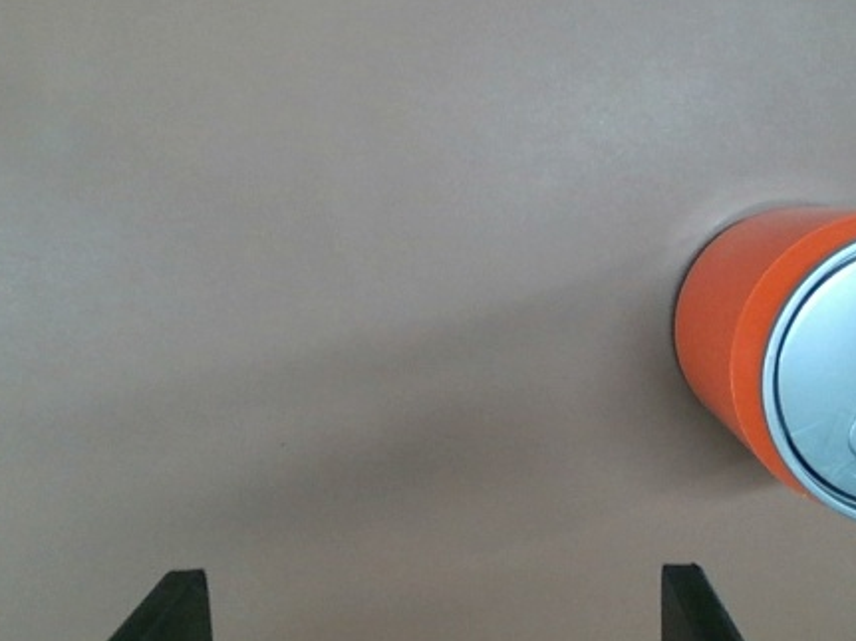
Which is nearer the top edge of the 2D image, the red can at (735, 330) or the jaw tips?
the red can at (735, 330)

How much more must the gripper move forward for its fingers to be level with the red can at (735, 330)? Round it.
12 in

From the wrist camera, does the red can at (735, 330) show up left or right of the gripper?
right

